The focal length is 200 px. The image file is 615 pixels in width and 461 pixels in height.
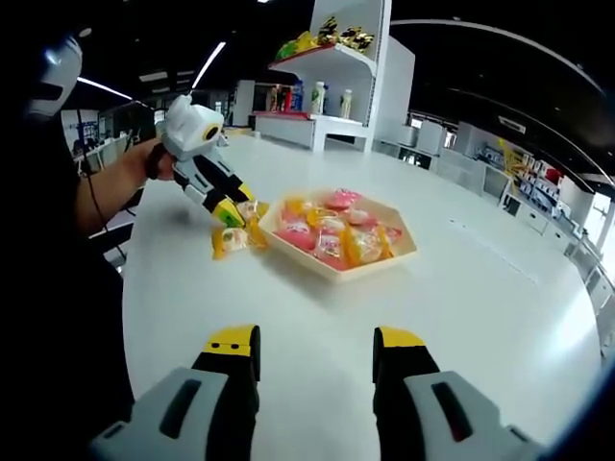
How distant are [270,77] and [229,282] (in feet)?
19.416

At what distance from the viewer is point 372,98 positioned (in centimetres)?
85.8

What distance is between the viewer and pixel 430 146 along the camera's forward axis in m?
1.946

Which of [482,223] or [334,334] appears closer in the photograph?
[334,334]

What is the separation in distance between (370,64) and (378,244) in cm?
100.8

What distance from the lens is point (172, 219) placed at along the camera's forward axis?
0.277 metres

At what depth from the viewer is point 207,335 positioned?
137mm

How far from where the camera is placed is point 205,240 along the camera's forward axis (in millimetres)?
245

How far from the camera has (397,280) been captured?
225 millimetres

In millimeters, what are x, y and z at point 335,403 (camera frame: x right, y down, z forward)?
(14, 124, 105)

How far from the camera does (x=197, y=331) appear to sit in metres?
0.138

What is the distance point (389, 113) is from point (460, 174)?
166.6 centimetres

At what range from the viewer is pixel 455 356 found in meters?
0.133

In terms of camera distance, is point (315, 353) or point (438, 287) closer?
point (315, 353)

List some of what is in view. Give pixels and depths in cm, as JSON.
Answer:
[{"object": "bowl", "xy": [370, 266], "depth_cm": 19.5}, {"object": "marshmallow", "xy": [253, 209], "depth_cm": 28.0}]

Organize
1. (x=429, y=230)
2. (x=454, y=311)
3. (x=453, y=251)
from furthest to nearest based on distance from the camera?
(x=429, y=230) > (x=453, y=251) > (x=454, y=311)

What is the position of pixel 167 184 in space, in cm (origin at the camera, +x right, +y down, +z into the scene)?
(-37.4, -11.6, 40.1)

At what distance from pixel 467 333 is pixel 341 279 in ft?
0.529
